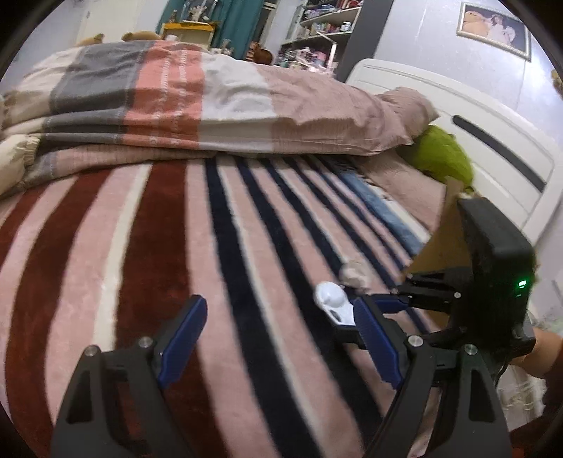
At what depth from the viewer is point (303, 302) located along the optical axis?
0.221m

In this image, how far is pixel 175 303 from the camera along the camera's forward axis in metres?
0.172

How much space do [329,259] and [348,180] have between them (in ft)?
1.155

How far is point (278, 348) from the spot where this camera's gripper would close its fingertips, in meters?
0.075

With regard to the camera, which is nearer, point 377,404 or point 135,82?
point 377,404

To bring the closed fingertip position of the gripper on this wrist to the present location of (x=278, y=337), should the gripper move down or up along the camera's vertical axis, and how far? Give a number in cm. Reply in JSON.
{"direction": "down", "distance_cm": 5.5}

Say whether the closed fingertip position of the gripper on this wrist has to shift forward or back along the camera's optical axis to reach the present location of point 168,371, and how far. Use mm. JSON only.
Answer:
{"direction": "back", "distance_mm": 69}

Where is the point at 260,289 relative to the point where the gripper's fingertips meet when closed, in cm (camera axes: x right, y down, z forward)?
(-2.0, 1.8, 8.7)

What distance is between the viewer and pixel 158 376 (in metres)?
0.057

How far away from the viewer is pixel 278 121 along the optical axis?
428 millimetres

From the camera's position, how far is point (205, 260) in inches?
8.75

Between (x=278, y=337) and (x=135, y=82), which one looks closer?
(x=278, y=337)

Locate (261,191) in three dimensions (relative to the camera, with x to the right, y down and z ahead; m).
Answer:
(-0.032, -0.083, 0.378)

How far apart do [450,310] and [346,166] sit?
1.937 feet

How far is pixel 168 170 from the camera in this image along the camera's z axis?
344 mm

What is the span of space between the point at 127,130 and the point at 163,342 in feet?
1.313

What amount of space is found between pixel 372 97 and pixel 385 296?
0.630 meters

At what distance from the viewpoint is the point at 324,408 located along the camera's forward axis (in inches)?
5.36

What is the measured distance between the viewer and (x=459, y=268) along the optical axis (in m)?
0.155

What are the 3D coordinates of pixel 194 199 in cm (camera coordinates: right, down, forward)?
(-12.8, -5.9, 30.3)

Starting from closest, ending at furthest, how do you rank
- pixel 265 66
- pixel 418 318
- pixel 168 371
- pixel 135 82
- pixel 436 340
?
pixel 168 371, pixel 436 340, pixel 418 318, pixel 135 82, pixel 265 66

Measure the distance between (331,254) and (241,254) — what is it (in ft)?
0.418

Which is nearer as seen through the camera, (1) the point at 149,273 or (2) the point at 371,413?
(2) the point at 371,413

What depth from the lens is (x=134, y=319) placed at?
0.145 metres

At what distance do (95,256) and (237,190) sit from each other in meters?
0.248

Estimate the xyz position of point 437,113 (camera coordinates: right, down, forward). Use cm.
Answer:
(63.5, -50.2, 58.9)

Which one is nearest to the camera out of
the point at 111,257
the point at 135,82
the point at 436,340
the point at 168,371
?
the point at 168,371
